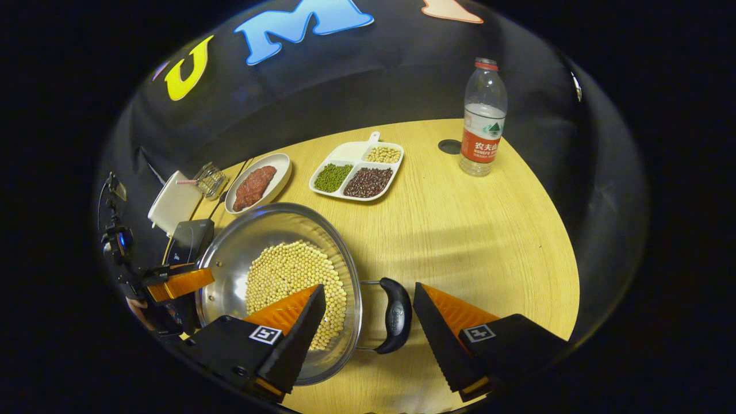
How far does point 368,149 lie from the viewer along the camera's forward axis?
358 mm

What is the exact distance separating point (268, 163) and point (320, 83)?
0.288 m

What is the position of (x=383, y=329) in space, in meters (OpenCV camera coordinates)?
(0.016, 0.148, 0.166)

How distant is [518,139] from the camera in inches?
15.72

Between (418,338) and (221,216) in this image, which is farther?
(221,216)

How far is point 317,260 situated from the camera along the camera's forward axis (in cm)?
23.8

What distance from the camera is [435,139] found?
36.3 centimetres

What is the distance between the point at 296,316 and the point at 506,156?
1.378 ft

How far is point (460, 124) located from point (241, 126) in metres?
0.667

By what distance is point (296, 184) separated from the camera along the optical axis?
375 mm

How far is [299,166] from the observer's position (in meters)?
0.420

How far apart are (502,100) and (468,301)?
0.289 metres

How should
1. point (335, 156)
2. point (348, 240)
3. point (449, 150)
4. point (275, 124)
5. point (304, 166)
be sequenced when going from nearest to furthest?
point (348, 240)
point (449, 150)
point (335, 156)
point (304, 166)
point (275, 124)

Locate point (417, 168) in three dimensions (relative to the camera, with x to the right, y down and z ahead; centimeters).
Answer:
(8.6, -8.7, 31.5)

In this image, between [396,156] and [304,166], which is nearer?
[396,156]

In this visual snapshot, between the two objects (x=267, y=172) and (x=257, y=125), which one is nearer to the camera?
(x=267, y=172)

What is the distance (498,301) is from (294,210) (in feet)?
0.906

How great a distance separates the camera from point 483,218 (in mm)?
221

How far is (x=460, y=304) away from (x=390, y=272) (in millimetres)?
116

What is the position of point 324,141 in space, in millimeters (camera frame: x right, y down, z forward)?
(-129, -225, 479)

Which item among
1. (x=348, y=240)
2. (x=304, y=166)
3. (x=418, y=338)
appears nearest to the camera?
(x=418, y=338)

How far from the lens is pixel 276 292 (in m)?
0.223

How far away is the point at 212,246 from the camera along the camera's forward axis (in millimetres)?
208
